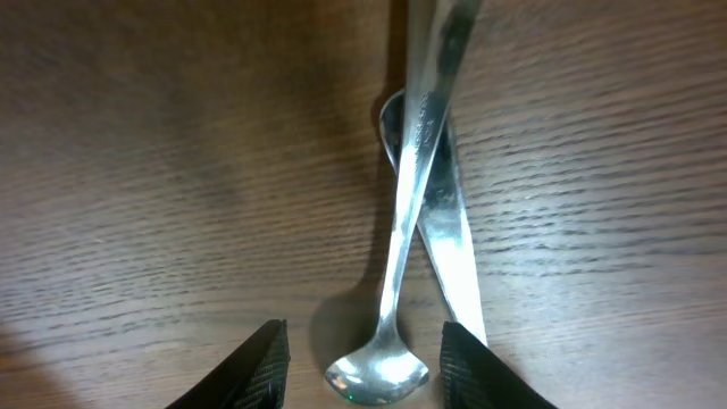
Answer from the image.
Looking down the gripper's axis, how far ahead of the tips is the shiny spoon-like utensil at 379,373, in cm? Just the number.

4.0

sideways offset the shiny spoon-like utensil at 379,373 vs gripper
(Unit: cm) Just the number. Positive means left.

-0.8

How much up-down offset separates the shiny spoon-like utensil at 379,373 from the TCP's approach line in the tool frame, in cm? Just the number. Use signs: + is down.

5.9

